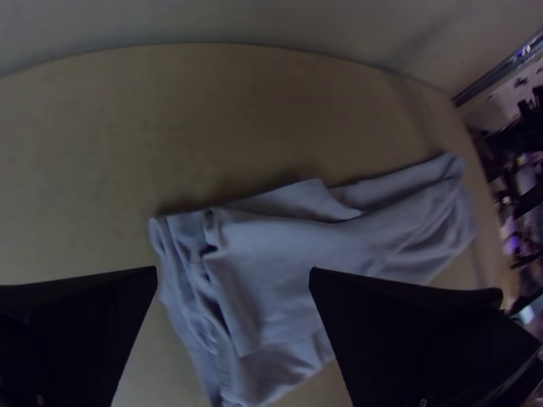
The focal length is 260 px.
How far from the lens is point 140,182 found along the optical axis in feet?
0.737

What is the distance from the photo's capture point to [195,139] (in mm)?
263

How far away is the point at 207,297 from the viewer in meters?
0.211

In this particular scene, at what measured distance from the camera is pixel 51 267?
166mm

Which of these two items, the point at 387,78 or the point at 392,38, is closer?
the point at 392,38

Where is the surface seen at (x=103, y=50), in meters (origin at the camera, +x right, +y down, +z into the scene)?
(-0.207, -0.202, 0.241)

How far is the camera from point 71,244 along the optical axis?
7.10 inches

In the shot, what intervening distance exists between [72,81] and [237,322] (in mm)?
323

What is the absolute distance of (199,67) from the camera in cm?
29.5

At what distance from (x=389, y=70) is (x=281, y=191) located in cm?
48.6

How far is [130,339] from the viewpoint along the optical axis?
71mm

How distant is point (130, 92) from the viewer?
0.244m

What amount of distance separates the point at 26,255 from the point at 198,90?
26.4 cm

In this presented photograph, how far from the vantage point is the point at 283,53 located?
38.4 centimetres

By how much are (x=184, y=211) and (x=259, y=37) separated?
30.5cm

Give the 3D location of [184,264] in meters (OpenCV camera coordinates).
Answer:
(-0.073, 0.053, 0.210)

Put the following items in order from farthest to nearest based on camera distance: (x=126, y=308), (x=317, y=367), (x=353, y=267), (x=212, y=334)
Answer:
(x=353, y=267)
(x=317, y=367)
(x=212, y=334)
(x=126, y=308)

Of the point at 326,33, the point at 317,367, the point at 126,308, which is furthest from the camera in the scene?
the point at 326,33

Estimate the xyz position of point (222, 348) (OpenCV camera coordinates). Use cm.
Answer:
(-4.0, 13.1, 20.5)

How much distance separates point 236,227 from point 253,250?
2.7 cm

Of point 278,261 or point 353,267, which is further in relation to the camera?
point 353,267

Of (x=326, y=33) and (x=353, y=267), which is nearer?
(x=353, y=267)

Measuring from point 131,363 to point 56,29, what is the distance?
39.6cm
